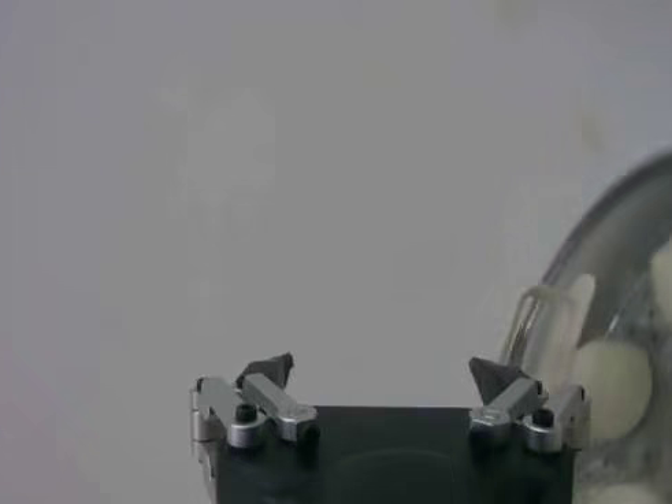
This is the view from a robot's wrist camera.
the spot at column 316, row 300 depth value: 61.4 cm
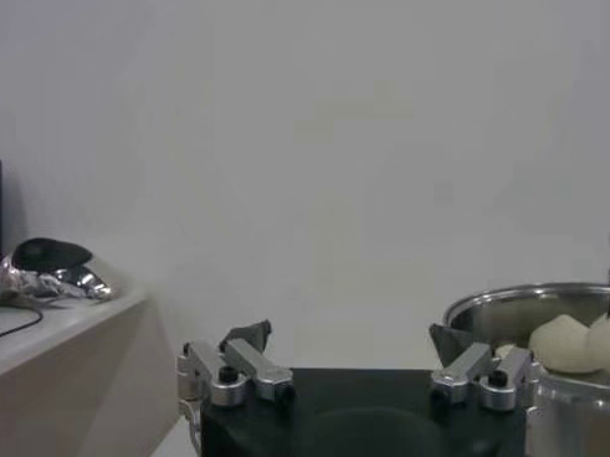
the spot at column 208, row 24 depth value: 70.4 cm
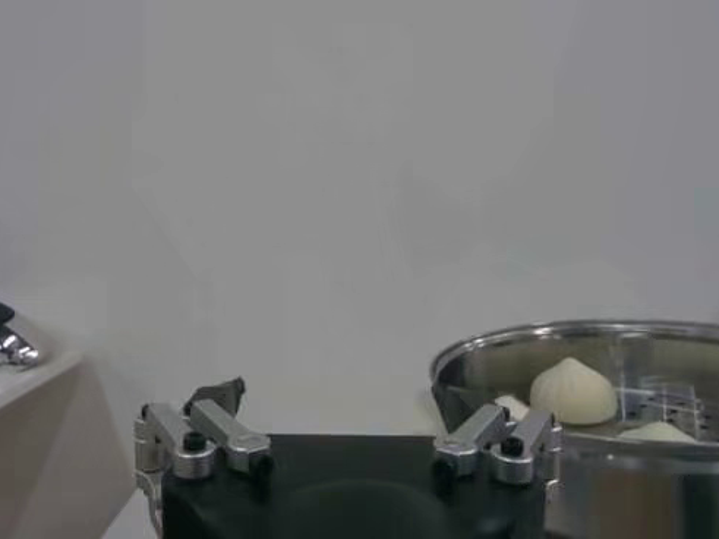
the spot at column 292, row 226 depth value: 70.5 cm
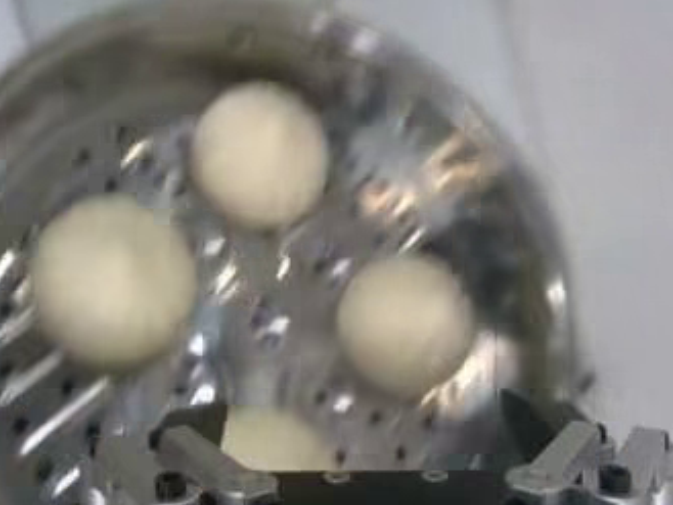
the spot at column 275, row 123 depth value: 34.7 cm
